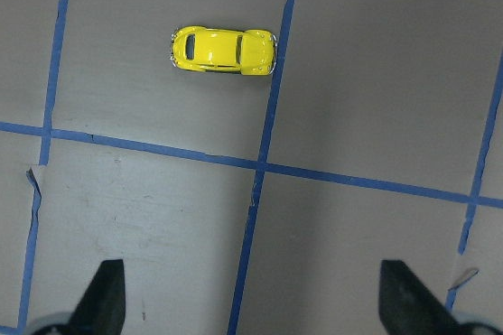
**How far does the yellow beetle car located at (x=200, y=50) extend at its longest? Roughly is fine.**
approximately 0.11 m

